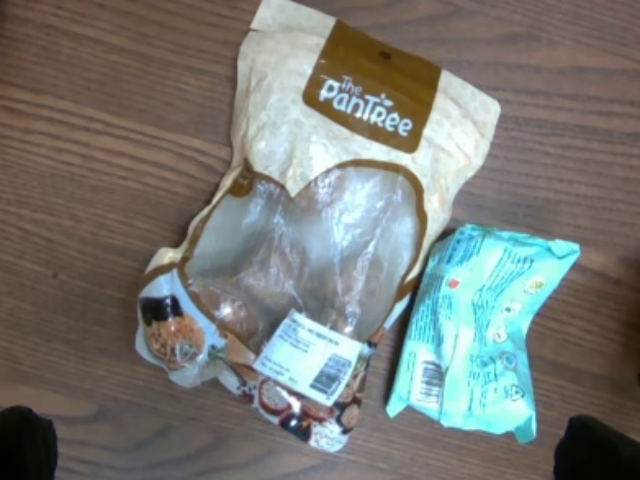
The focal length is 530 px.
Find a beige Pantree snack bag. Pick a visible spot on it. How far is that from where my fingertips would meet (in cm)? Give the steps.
Where the fingertips would meet: pixel (295, 438), depth ~ 9.5 cm
Beige Pantree snack bag: pixel (272, 298), depth ~ 27.6 cm
Forward = object depth - fingertip depth = 27.6 - 9.5 = 18.1 cm
Right of the fingertips ~ -1.4 cm
Down from the fingertips ~ -0.9 cm
Distance = sqrt(forward**2 + right**2 + down**2) = sqrt(18.1**2 + (-1.4)**2 + (-0.9)**2) = 18.2 cm
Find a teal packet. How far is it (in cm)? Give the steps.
Position in the image: (493, 274)
Opposite edges: (459, 428), (506, 232)
Apparent size = sqrt((506 - 459)**2 + (428 - 232)**2) = 202 px
True size ~ 11.2 cm
Depth = focal length * true size / apparent size = 530 * 11.2 / 202 = 29.4 cm
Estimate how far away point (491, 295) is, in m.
0.291
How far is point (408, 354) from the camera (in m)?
0.298
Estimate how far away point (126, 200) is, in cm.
30.4
